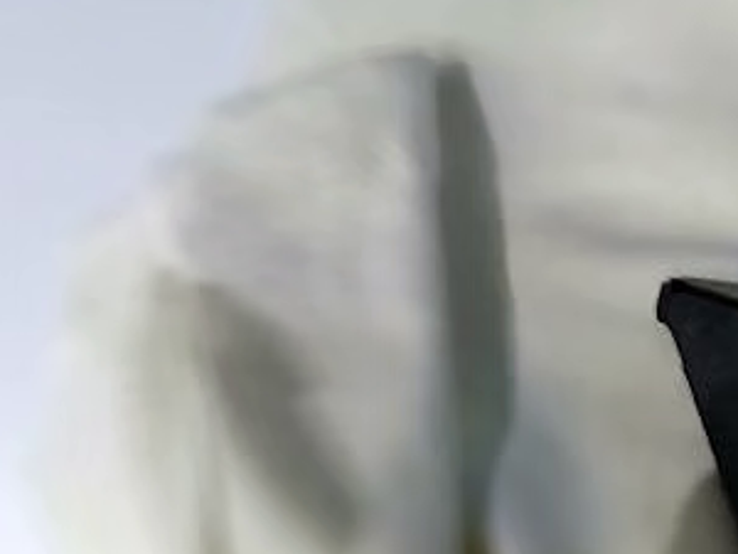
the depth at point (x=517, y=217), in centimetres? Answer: 12.3 cm
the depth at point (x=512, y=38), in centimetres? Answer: 13.6 cm
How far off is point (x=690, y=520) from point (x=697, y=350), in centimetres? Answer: 2.3 cm
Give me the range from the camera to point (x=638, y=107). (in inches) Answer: 4.6 in
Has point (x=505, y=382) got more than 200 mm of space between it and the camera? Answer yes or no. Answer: no
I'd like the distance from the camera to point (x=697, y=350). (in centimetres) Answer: 8.3 cm
